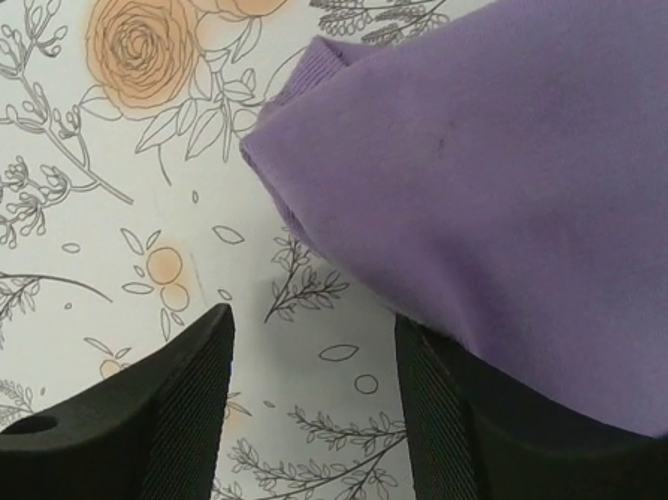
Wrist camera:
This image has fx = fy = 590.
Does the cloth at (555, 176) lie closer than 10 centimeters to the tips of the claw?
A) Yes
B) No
A
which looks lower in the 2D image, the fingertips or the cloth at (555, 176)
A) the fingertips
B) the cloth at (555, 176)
A
